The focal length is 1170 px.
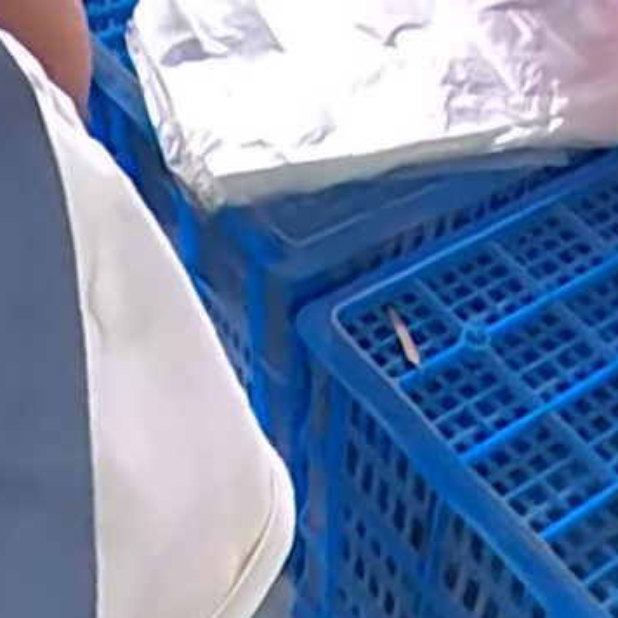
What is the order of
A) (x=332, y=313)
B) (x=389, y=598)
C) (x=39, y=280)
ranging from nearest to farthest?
(x=39, y=280) < (x=332, y=313) < (x=389, y=598)

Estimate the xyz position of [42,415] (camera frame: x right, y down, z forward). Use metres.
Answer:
(-0.047, 0.019, 0.213)

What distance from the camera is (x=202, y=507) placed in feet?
0.96

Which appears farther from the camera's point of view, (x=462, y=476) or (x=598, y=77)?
(x=598, y=77)

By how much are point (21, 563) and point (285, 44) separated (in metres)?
0.83

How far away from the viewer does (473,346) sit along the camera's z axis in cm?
77.7

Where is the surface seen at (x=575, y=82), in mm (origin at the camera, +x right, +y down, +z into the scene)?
(218, -185, 941)

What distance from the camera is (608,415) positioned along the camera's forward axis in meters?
0.75

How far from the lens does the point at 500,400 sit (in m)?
0.75

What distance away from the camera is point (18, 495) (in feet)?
0.71

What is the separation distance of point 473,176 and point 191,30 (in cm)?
29.8

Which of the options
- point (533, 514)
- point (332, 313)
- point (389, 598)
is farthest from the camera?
point (389, 598)

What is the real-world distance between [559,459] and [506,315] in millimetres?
120

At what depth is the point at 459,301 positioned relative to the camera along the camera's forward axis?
0.81 metres

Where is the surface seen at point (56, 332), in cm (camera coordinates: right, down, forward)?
(-4.5, 0.4, 21.2)

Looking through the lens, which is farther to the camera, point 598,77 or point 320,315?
point 598,77

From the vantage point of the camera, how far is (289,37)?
1013 mm

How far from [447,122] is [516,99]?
67mm

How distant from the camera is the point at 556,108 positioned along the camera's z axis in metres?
0.93

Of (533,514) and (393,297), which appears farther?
(393,297)

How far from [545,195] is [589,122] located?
81mm

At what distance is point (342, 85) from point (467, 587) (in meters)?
0.42

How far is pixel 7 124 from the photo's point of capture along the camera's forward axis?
0.21 meters
